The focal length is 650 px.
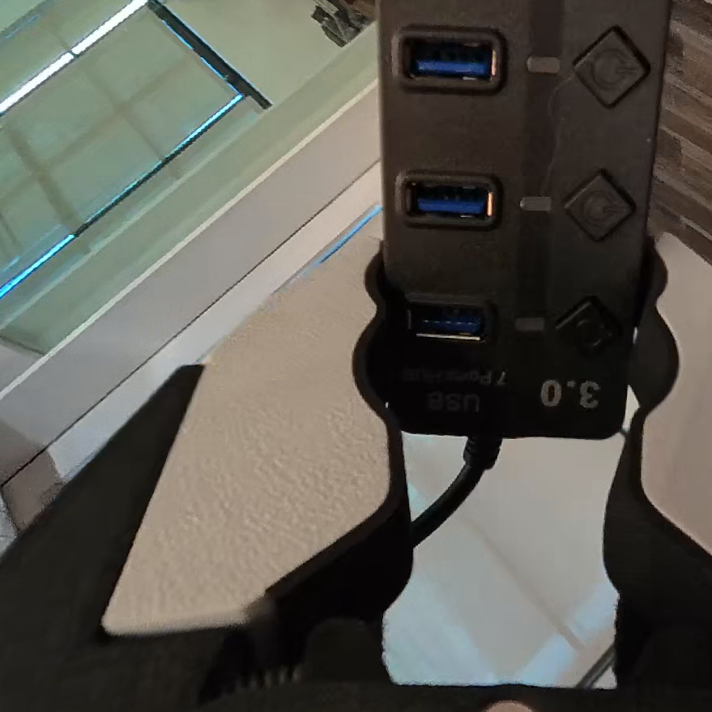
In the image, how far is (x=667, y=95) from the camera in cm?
183.8

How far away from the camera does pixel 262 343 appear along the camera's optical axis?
0.10 m

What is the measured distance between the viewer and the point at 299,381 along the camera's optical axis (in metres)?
0.09

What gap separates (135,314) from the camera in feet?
11.23

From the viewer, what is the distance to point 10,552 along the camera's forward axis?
80 millimetres

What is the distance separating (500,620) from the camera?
8.468ft

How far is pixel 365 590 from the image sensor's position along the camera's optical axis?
77 mm

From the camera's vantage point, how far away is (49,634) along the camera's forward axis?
0.234 feet

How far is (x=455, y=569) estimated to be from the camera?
2723 millimetres

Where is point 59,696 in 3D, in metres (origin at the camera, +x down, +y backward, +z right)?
(0.028, -0.067, -0.023)
